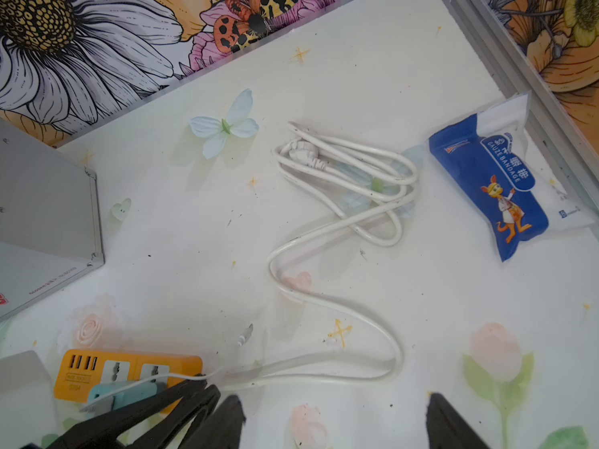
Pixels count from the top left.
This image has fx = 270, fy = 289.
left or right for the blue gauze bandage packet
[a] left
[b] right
b
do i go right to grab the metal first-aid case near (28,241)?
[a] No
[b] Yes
a
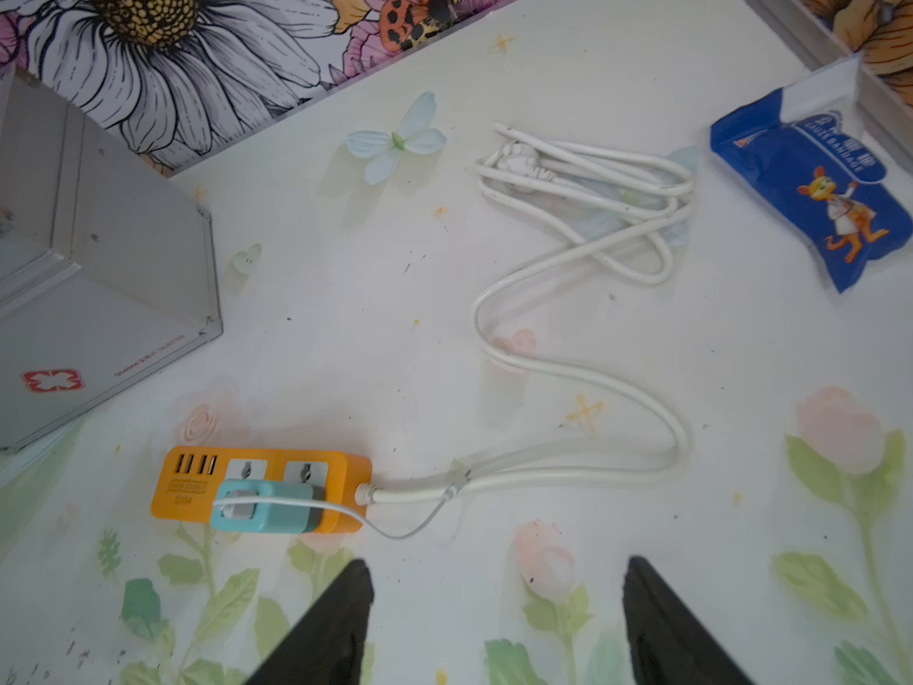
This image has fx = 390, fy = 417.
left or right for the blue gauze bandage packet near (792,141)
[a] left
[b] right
b
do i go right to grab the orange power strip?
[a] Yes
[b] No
b
